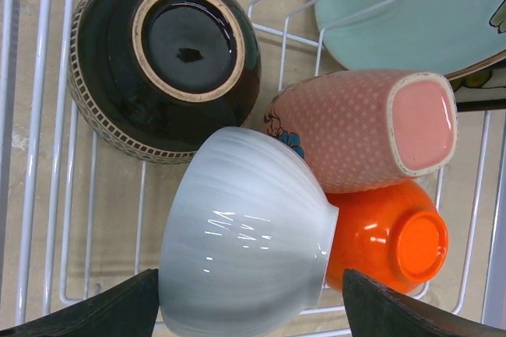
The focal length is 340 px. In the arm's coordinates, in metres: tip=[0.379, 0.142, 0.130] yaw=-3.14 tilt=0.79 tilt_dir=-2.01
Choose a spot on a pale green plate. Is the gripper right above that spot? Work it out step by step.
Pale green plate: pixel (446, 36)
Spot straight below the gripper: (251, 274)
Error right in the picture ≈ 0.123 m
Error up in the picture ≈ 0.124 m
Picture right, in the arm's axes = (cos(yaw), sin(yaw)) = (cos(-3.14), sin(-3.14)) = (-1.000, -0.002)
Picture up, in the arm's axes = (-sin(yaw), cos(yaw)) = (0.002, -1.000)
Move = error right × picture right + error up × picture up = 0.123 × (-1.000, -0.002) + 0.124 × (0.002, -1.000) = (-0.123, -0.124) m
New position = tip + move = (0.379, 0.142) + (-0.123, -0.124) = (0.256, 0.018) m
Length of the move = √((-0.123)² + (-0.124)²) = 0.175 m
Lined up (within 0.02 m)? 0.175 ≥ 0.02, so no
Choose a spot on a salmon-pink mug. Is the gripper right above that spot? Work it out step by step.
Salmon-pink mug: pixel (366, 121)
Spot straight below the gripper: (251, 274)
Error right in the picture ≈ 0.056 m
Error up in the picture ≈ 0.069 m
Picture right, in the arm's axes = (cos(yaw), sin(yaw)) = (cos(-3.14), sin(-3.14)) = (-1.000, -0.002)
Picture up, in the arm's axes = (-sin(yaw), cos(yaw)) = (0.002, -1.000)
Move = error right × picture right + error up × picture up = 0.056 × (-1.000, -0.002) + 0.069 × (0.002, -1.000) = (-0.056, -0.069) m
New position = tip + move = (0.379, 0.142) + (-0.056, -0.069) = (0.323, 0.073) m
Length of the move = √((-0.056)² + (-0.069)²) = 0.089 m
Lined up (within 0.02 m)? 0.089 ≥ 0.02, so no
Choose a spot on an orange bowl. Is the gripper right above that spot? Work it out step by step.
Orange bowl: pixel (391, 229)
Spot straight below the gripper: (251, 274)
Error right in the picture ≈ 0.119 m
Error up in the picture ≈ 0.007 m
Picture right, in the arm's axes = (cos(yaw), sin(yaw)) = (cos(-3.14), sin(-3.14)) = (-1.000, -0.002)
Picture up, in the arm's axes = (-sin(yaw), cos(yaw)) = (0.002, -1.000)
Move = error right × picture right + error up × picture up = 0.119 × (-1.000, -0.002) + 0.007 × (0.002, -1.000) = (-0.119, -0.007) m
New position = tip + move = (0.379, 0.142) + (-0.119, -0.007) = (0.260, 0.135) m
Length of the move = √((-0.119)² + (-0.007)²) = 0.119 m
Lined up (within 0.02 m)? 0.119 ≥ 0.02, so no
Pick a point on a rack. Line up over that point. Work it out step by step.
Rack: pixel (281, 34)
Spot straight below the gripper: (251, 274)
Error right in the picture ≈ 0.062 m
Error up in the picture ≈ 0.148 m
Picture right, in the arm's axes = (cos(yaw), sin(yaw)) = (cos(-3.14), sin(-3.14)) = (-1.000, -0.002)
Picture up, in the arm's axes = (-sin(yaw), cos(yaw)) = (0.002, -1.000)
Move = error right × picture right + error up × picture up = 0.062 × (-1.000, -0.002) + 0.148 × (0.002, -1.000) = (-0.062, -0.148) m
New position = tip + move = (0.379, 0.142) + (-0.062, -0.148) = (0.317, -0.006) m
Length of the move = √((-0.062)² + (-0.148)²) = 0.160 m
Already lined up (within 0.02 m)? 0.160 ≥ 0.02, so no
